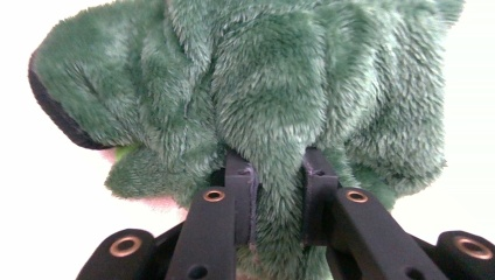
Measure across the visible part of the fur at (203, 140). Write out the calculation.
Real span ≈ 13.3 cm
Endpoints: (72, 140), (443, 140)
Span in the image = 443 - 72 = 371 px
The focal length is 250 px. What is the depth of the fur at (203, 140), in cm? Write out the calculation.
Depth = focal length * real span / span in the image = 250 * 13.3 / 371 = 9.0 cm
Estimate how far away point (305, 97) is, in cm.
8.2
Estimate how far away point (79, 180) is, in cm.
11.1
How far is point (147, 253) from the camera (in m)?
0.055
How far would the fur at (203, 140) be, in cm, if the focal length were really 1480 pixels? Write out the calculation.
Depth = focal length * real span / span in the image = 1480 * 13.3 / 371 = 53.1 cm
